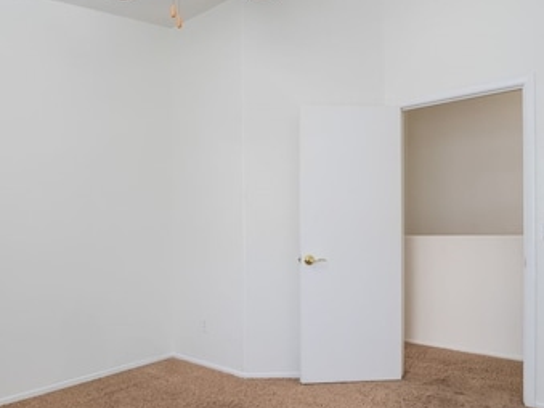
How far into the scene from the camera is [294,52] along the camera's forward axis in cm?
361

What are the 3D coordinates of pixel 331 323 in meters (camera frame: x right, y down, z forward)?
(0.40, 0.86, 3.40)

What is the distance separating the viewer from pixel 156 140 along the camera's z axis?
395cm

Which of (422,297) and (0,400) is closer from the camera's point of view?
(0,400)

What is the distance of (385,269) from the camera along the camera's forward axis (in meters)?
3.47

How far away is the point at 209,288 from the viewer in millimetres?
3747

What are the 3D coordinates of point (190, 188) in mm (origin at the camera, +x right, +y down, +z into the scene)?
(-703, -124, 3913)

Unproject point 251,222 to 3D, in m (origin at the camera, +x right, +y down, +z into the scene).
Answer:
(-0.17, 0.14, 3.57)

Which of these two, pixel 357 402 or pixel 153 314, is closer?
pixel 357 402

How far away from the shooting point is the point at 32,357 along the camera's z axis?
3.01 meters

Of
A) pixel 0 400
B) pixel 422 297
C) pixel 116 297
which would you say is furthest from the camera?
pixel 422 297

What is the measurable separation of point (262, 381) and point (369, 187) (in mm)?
1595

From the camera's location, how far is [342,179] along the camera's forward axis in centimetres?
346

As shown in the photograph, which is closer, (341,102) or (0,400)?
(0,400)

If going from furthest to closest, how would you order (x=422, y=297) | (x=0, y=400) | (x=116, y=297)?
(x=422, y=297) > (x=116, y=297) > (x=0, y=400)

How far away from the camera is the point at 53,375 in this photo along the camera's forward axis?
312 cm

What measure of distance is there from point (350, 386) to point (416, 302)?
1642 mm

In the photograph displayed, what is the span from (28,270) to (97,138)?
1118 mm

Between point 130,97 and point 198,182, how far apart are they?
0.88 meters

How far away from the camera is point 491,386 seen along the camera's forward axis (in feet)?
11.2

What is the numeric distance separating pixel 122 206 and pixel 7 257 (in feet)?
3.24

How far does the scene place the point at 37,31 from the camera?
317 cm

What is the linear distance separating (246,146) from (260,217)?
543 mm
